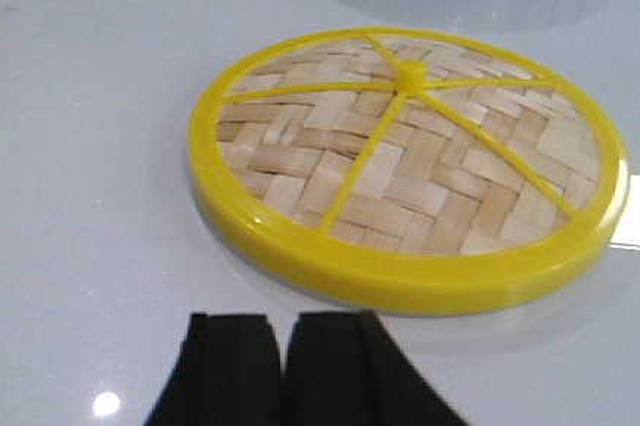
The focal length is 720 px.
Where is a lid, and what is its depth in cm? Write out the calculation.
Location: (400, 170)
Endpoints: (189, 130), (621, 209)
Size in the image = sqrt((621 - 189)**2 + (209 - 130)**2) = 439 px
Actual size ~ 20.4 cm
Distance from the camera = focal length * actual size / size in the image = 720 * 20.4 / 439 = 33.5 cm
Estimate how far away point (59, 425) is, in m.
0.25
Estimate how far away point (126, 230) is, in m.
0.33
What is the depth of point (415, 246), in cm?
29.6
